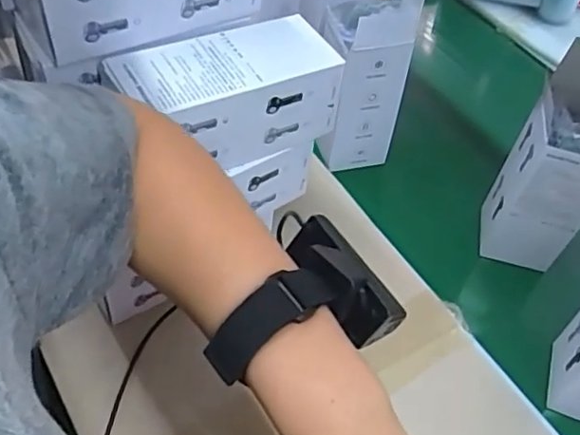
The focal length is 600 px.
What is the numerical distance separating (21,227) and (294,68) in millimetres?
270

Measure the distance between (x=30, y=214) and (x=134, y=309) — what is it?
1.029 ft

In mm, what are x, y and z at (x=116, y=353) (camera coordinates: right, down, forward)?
(-147, 116, 513)

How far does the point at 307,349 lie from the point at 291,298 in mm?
24

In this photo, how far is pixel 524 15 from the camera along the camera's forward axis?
0.941m

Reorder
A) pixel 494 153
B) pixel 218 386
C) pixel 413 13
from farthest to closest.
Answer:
1. pixel 494 153
2. pixel 413 13
3. pixel 218 386

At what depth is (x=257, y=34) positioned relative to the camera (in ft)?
1.538

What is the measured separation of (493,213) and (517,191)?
43mm

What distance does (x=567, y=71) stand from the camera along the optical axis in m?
0.524

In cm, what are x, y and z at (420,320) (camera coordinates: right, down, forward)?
(12.8, 10.1, 58.4)

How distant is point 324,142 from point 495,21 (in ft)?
1.503

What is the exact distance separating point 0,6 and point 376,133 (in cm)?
38.1

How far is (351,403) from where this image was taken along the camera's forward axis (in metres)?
0.252

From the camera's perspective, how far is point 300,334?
26.8 centimetres

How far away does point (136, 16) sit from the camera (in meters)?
0.423

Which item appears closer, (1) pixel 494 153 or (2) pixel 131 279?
(2) pixel 131 279

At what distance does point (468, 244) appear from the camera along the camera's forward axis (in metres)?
0.905

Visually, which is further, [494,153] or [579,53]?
[494,153]

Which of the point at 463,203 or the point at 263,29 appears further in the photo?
the point at 463,203

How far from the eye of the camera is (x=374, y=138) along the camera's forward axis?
0.672m

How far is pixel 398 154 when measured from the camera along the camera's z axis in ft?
2.933

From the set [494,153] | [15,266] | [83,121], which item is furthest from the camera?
[494,153]

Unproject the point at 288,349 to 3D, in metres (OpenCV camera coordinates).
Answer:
(-0.001, 0.058, 0.261)
